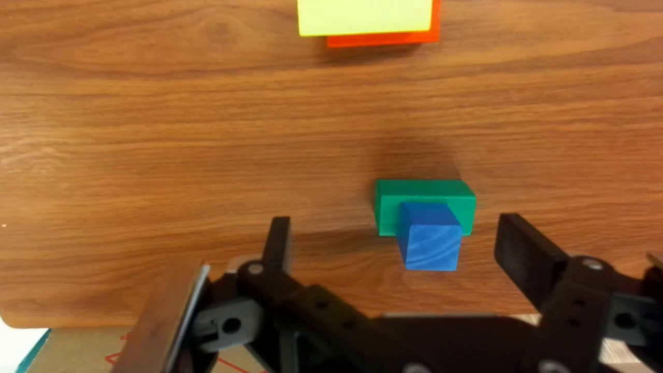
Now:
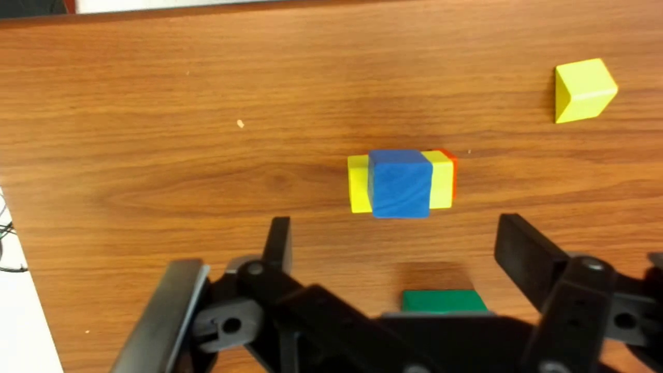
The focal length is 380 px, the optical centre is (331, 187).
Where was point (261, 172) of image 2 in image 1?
[199, 18]
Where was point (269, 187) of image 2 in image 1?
[210, 39]
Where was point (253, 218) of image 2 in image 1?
[192, 81]
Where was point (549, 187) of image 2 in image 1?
[559, 45]
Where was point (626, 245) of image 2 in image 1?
[647, 127]
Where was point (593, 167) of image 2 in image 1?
[615, 18]
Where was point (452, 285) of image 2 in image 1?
[436, 175]
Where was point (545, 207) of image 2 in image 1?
[552, 74]
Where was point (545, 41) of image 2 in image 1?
out of view
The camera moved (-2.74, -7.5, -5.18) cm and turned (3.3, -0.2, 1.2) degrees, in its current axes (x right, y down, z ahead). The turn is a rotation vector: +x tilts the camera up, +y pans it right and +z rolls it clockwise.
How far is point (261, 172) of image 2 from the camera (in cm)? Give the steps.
Match in image 1: (199, 18)
Lens distortion: small
Corrected for the turn = (199, 18) rotated by (-3.3, 0.2, -1.2) degrees = (200, 46)
Parallax in y = 46 - 172 = -126 px
Pixels from centre = 46 - 187 = -141 px
Depth = (focal length × move down - pixels from centre × move ahead) / parallax = (380 × (-7.5) - (-141) × (-5.18)) / (-126) = (-2850 - 730.38) / (-126) = -3580.38 / (-126) = 28.4 cm
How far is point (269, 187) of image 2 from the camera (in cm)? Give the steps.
Match in image 1: (210, 39)
Lens distortion: small
Corrected for the turn = (210, 39) rotated by (-3.3, 0.2, -1.2) degrees = (211, 66)
Parallax in y = 66 - 187 = -121 px
Pixels from centre = 66 - 187 = -121 px
Depth = (focal length × move down - pixels from centre × move ahead) / parallax = (380 × (-7.5) - (-121) × (-5.18)) / (-121) = (-2850 - 626.78) / (-121) = -3476.78 / (-121) = 28.7 cm
